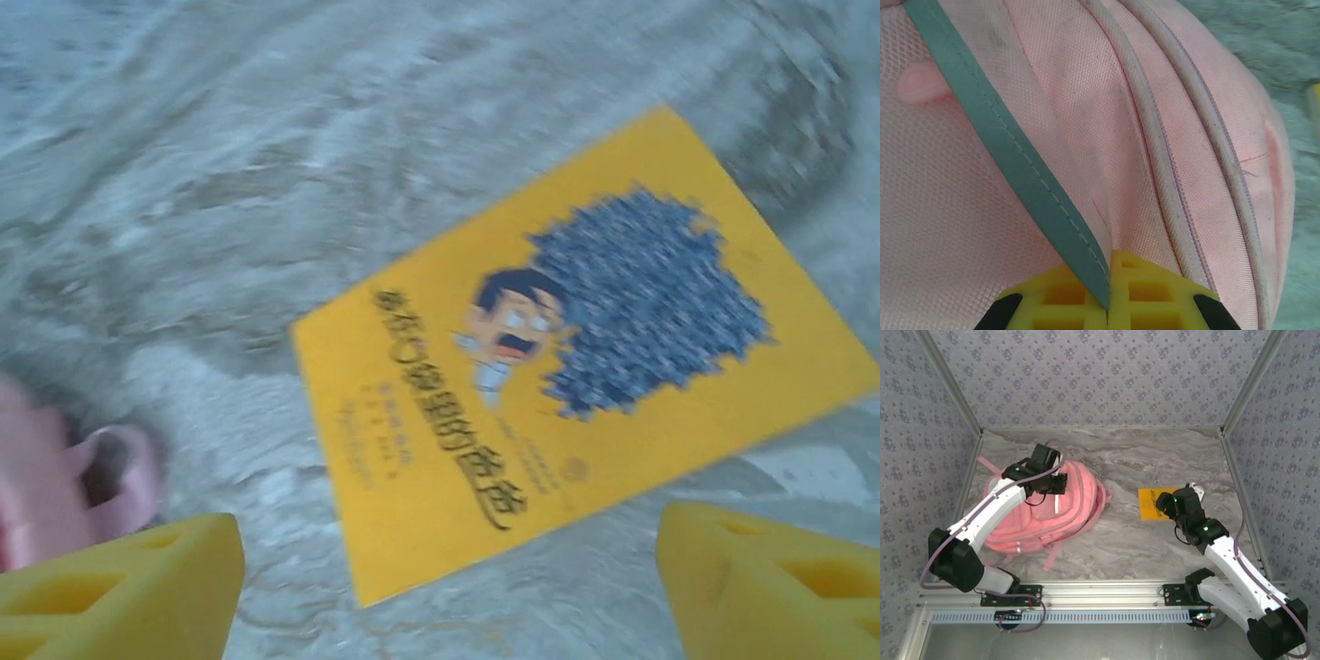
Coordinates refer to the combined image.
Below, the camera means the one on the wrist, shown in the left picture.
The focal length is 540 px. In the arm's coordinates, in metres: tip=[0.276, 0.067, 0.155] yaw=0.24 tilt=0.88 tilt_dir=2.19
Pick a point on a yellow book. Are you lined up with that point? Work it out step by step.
Yellow book: at (578, 372)
Where the gripper would land if lowered straight down: (591, 531)
Error right in the image ~ 0.005 m (as if seen from straight overhead; perspective puts the point's pixel left of the landing spot)
Error up in the image ~ 0.061 m
Image right, in the arm's axes = (cos(yaw), sin(yaw)) = (cos(0.24), sin(0.24)) = (0.971, 0.238)
Image up, in the arm's axes = (-sin(yaw), cos(yaw)) = (-0.238, 0.971)
Move = error right * image right + error up * image up = 0.005 * (0.971, 0.238) + 0.061 * (-0.238, 0.971) = (-0.010, 0.060) m
Goal = tip + move = (0.276, 0.067) + (-0.010, 0.060) = (0.266, 0.127) m
Length of the move = sqrt((-0.010)**2 + 0.060**2) = 0.061 m
Lined up (within 0.02 m)? 0.061 >= 0.02, so no
